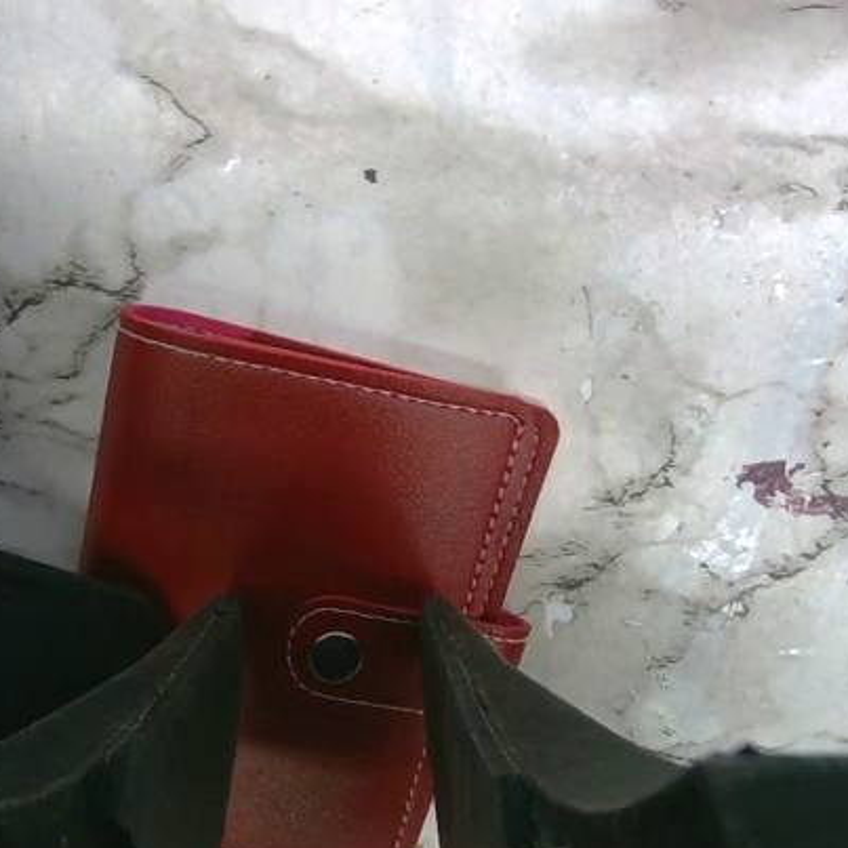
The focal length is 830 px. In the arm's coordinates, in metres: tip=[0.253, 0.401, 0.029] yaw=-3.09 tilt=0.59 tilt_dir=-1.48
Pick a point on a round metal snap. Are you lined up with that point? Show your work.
Round metal snap: at (335, 653)
Spot straight below the gripper: (329, 619)
Offset right in the picture ≈ 0.002 m
Offset up in the picture ≈ -0.006 m
Picture right, in the arm's axes = (cos(yaw), sin(yaw)) = (cos(-3.09), sin(-3.09)) = (-0.999, -0.052)
Picture up, in the arm's axes = (-sin(yaw), cos(yaw)) = (0.052, -0.999)
Move = offset right * picture right + offset up * picture up = 0.002 * (-0.999, -0.052) + (-0.006) * (0.052, -0.999) = (-0.002, 0.006) m
New position = tip + move = (0.253, 0.401) + (-0.002, 0.006) = (0.251, 0.407) m
Length of the move = sqrt((-0.002)^2 + 0.006^2) = 0.006 m
Lined up (within 0.02 m)? 0.006 < 0.02, so yes
